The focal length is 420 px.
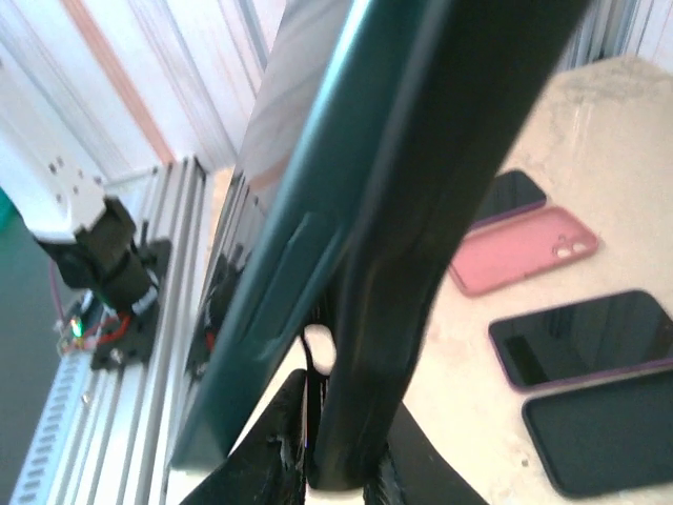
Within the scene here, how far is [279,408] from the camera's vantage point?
80 millimetres

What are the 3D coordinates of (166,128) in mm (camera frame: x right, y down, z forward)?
(-290, -210, 714)

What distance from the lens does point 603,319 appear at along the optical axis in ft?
1.204

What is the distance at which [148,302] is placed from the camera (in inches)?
20.11

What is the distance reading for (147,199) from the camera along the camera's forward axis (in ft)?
2.267

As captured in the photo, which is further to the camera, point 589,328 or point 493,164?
point 589,328

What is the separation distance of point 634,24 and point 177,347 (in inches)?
31.75

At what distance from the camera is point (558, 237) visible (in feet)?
1.446

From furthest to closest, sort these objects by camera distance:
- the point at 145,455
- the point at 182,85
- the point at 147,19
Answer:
the point at 182,85, the point at 147,19, the point at 145,455

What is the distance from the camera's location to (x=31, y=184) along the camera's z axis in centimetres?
36.5

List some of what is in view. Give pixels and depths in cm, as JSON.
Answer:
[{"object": "teal slab", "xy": [305, 243], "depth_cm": 5.4}]

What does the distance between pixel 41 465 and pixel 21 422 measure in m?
0.069

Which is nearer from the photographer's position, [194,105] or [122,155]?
[194,105]

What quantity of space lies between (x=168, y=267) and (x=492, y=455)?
44.5 cm

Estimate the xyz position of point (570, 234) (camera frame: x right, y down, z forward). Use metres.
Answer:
(0.253, -0.017, 0.440)

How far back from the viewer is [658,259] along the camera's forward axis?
15.87 inches

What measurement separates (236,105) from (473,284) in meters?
0.499

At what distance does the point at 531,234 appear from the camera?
45.3 cm
